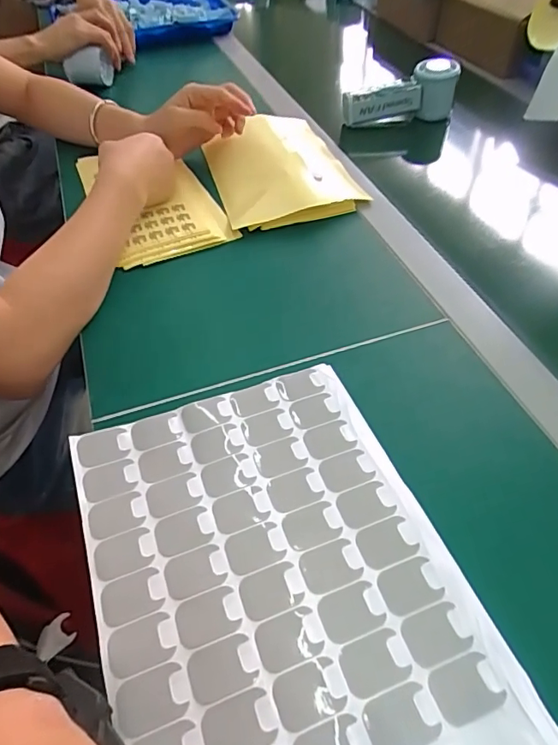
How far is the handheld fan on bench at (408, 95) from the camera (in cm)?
69.1
